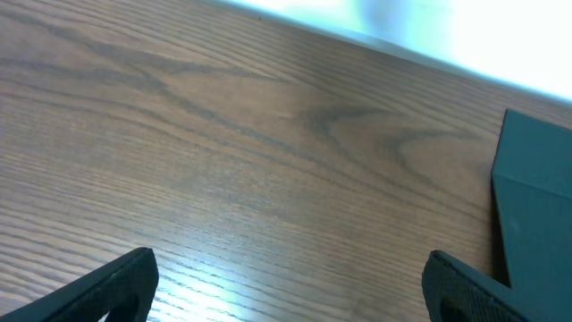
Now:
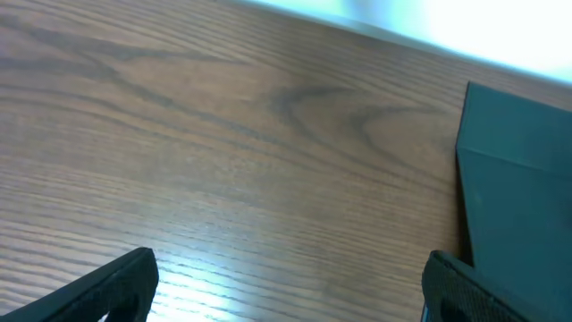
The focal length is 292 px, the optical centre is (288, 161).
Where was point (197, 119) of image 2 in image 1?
[237, 133]
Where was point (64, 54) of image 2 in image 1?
[117, 66]
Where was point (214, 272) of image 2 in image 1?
[246, 284]
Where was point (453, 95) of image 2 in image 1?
[490, 121]
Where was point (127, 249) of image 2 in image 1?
[163, 256]
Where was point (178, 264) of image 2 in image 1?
[211, 274]
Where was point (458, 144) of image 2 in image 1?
[493, 170]
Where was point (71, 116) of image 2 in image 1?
[119, 125]
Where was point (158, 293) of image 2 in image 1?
[190, 302]
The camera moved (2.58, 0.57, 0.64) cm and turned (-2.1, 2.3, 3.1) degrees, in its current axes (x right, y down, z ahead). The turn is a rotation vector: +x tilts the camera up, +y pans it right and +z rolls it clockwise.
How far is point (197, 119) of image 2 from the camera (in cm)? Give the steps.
Match in image 1: (237, 133)
Lens distortion: small
Corrected for the turn = (237, 133) rotated by (2.1, -2.3, -3.1) degrees = (223, 125)
Disparity in x = 223 − 197 = 26 px
Pixels from centre = 223 − 288 = -65 px
Depth = (focal length × move right − pixels from centre × move ahead) / disparity = (292 × 2.58 − (-65) × 0.64) / 26 = (753.36 − (-41.6)) / 26 = 794.96 / 26 = 30.6 cm
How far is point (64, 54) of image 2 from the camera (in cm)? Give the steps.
Match in image 1: (117, 66)
Lens distortion: small
Corrected for the turn = (117, 66) rotated by (2.1, -2.3, -3.1) degrees = (93, 62)
Disparity in x = 93 − 64 = 29 px
Pixels from centre = 93 − 288 = -195 px
Depth = (focal length × move right − pixels from centre × move ahead) / disparity = (292 × 2.58 − (-195) × 0.64) / 29 = (753.36 − (-124.8)) / 29 = 878.16 / 29 = 30.3 cm
